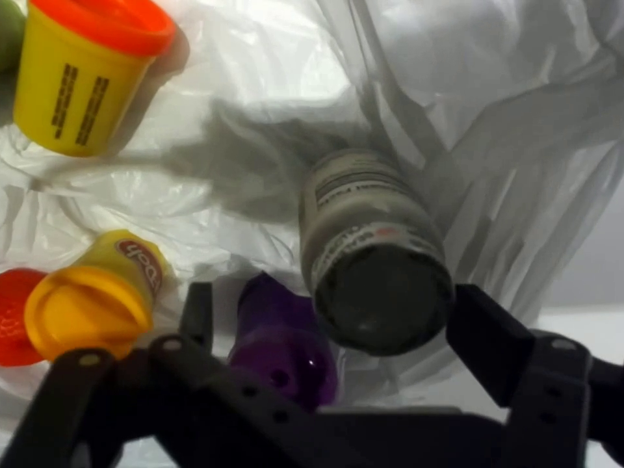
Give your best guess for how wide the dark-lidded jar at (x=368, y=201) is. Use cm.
Approximately 4.3 cm.
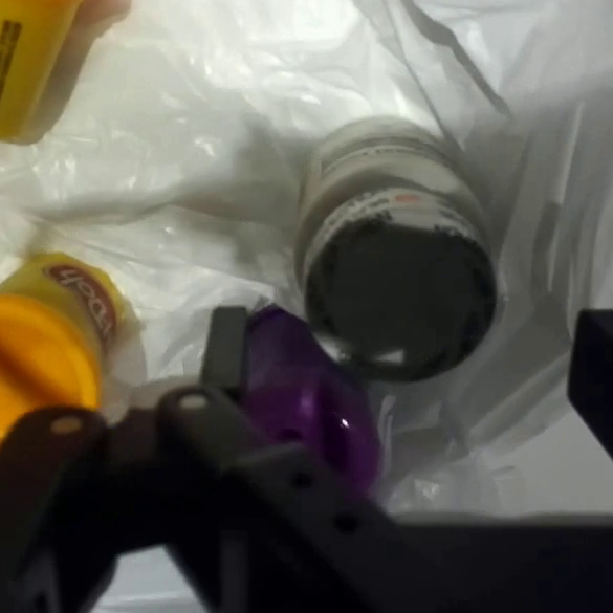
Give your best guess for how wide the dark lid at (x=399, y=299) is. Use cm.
Approximately 3.8 cm.
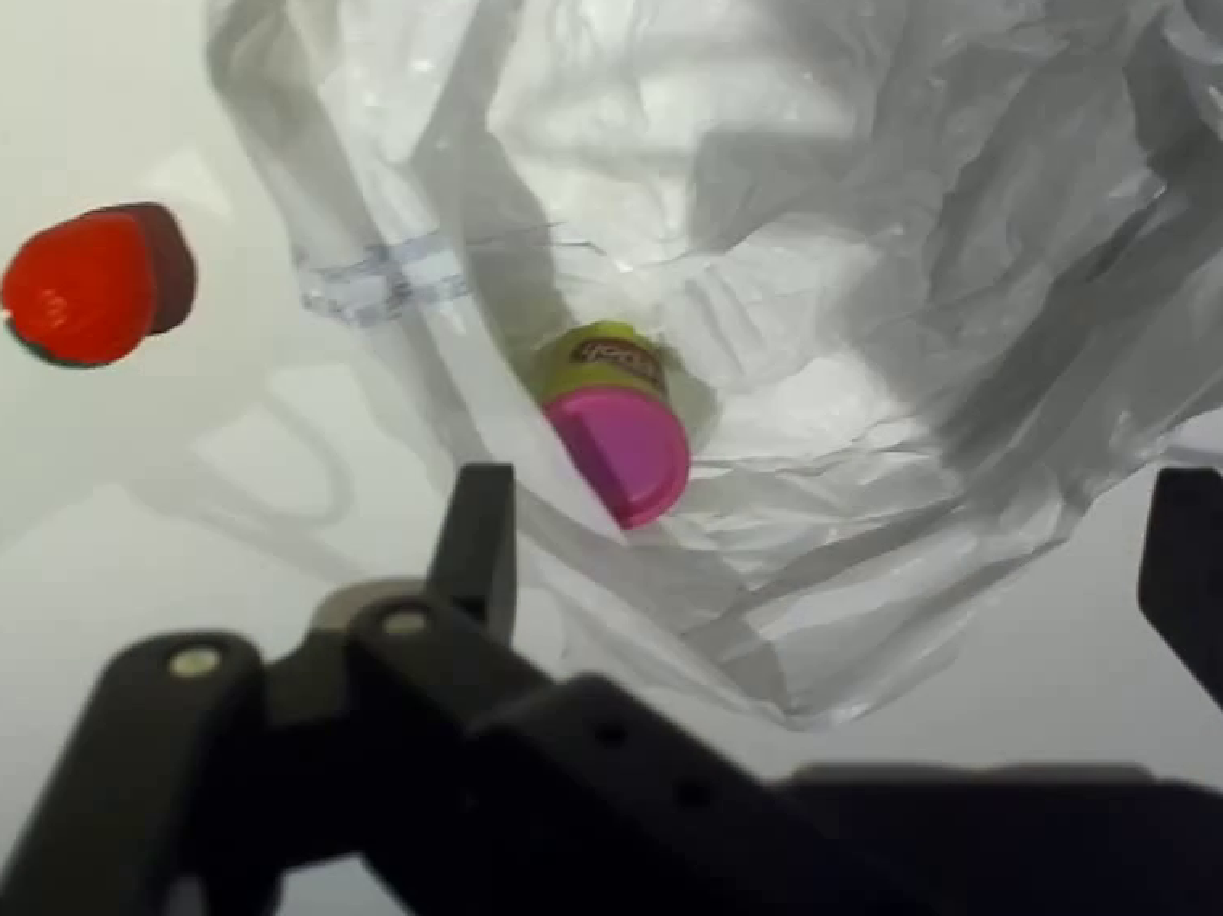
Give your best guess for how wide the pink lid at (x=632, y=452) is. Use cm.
Approximately 3.2 cm.
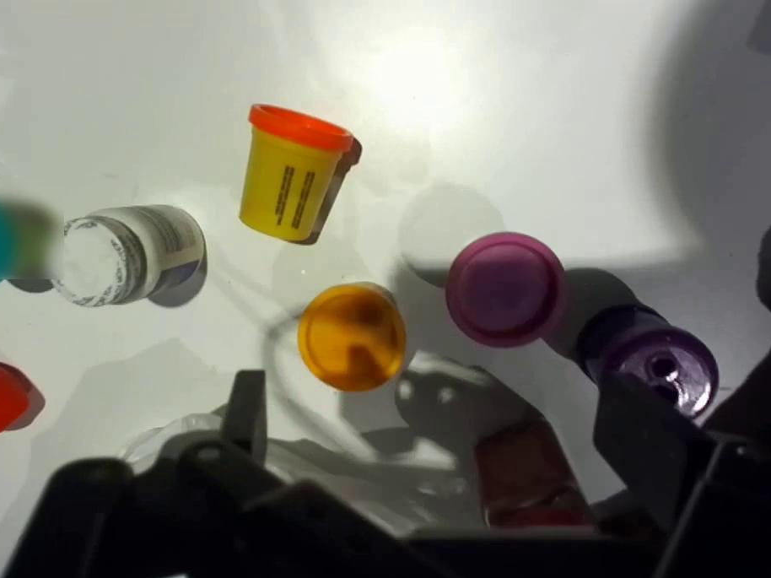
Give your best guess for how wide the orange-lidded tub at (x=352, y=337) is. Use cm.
Approximately 5.1 cm.
